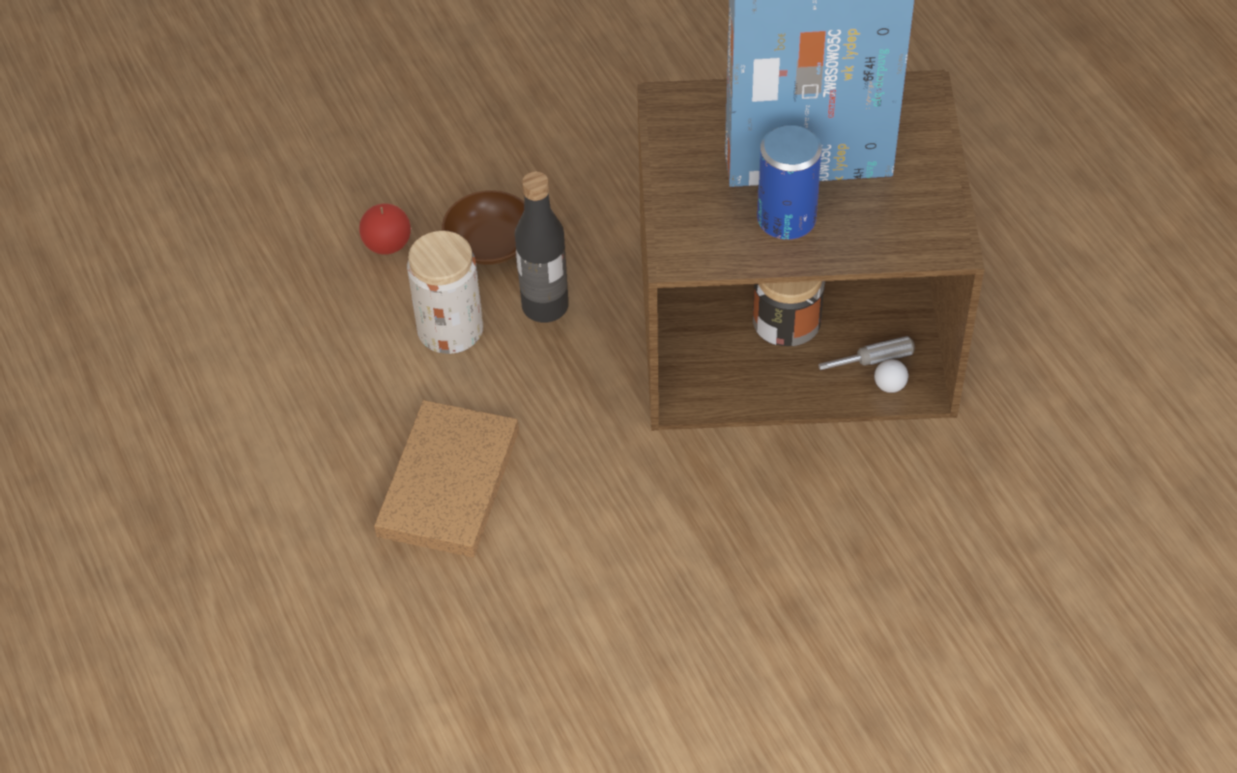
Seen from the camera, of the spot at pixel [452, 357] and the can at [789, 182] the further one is the spot at pixel [452, 357].
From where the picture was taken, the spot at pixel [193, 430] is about 2.56 meters away.
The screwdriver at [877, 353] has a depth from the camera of 2.57 meters.
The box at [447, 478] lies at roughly 2.48 meters from the camera.
